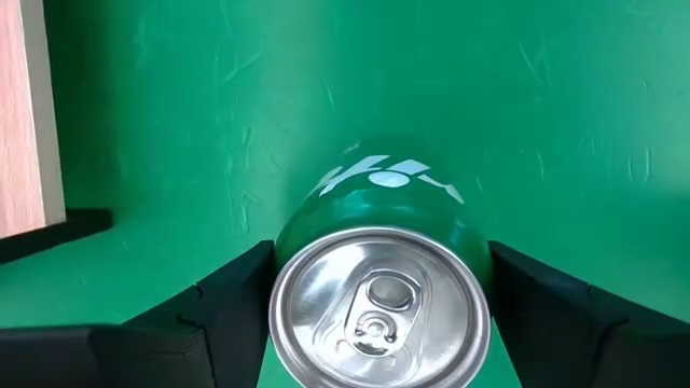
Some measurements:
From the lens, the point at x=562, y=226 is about 192 mm away.
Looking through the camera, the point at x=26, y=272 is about 204 mm away.
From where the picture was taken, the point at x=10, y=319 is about 208 mm away.
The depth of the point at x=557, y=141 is 185 mm.
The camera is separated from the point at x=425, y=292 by 86 mm.
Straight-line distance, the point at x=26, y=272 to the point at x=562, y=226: 310 mm.
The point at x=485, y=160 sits 188 mm from the camera.
